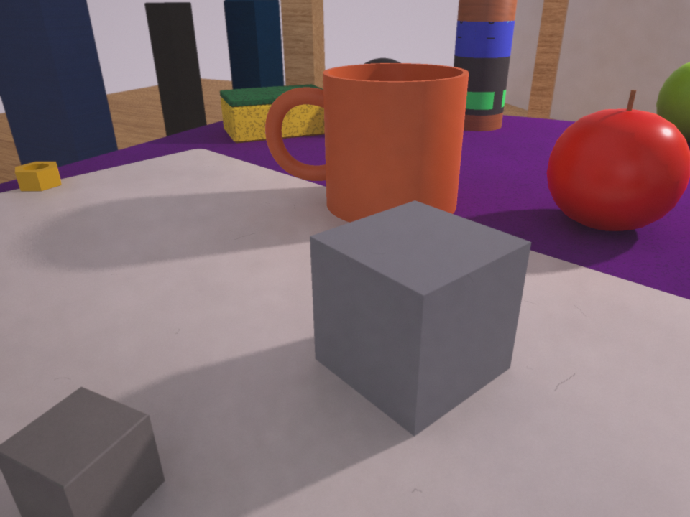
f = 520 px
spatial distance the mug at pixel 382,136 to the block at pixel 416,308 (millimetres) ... 155
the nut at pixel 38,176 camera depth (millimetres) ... 354
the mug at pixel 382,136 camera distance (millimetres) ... 272
